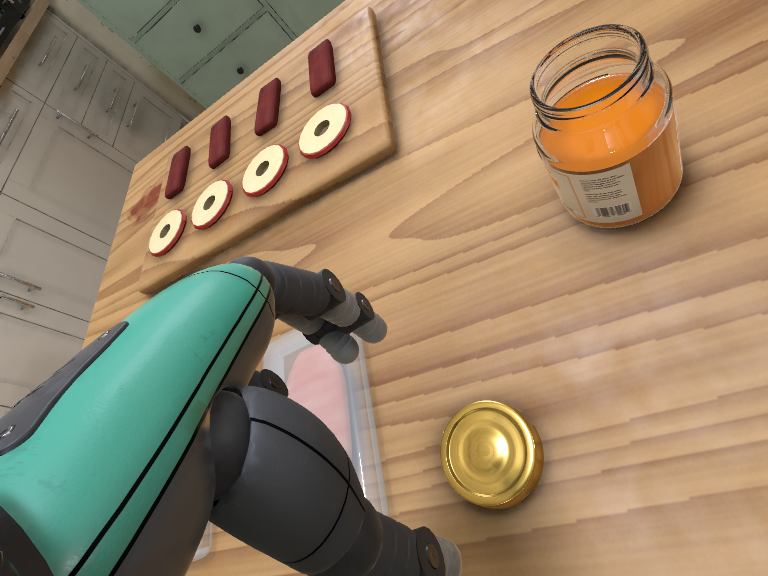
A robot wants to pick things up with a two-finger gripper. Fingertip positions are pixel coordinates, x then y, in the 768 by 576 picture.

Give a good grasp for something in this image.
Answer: [[472, 523], [511, 389]]

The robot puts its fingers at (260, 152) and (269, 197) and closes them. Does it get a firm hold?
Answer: Yes

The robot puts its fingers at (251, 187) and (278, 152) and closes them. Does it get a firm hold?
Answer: No

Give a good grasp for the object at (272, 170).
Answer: [[243, 202], [291, 142]]

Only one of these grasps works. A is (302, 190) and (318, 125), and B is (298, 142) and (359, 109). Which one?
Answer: B

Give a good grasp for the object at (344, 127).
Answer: [[298, 163], [355, 102]]

